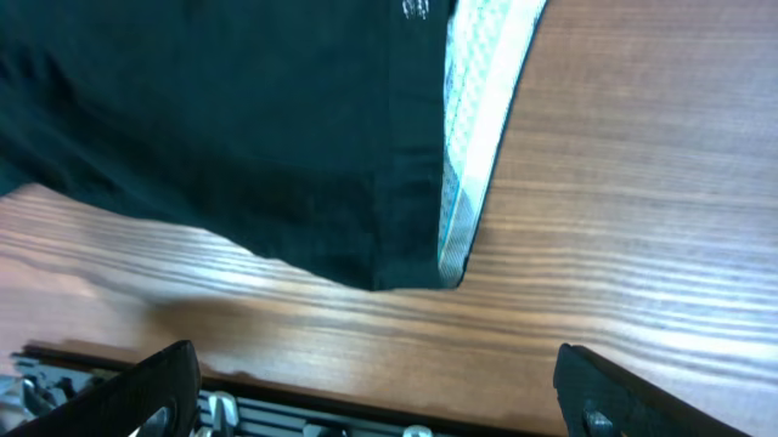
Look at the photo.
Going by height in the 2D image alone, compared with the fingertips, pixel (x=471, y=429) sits lower.
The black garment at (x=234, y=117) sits 11 inches from the gripper's fingertips.
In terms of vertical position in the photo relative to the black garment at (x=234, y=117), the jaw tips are further down.
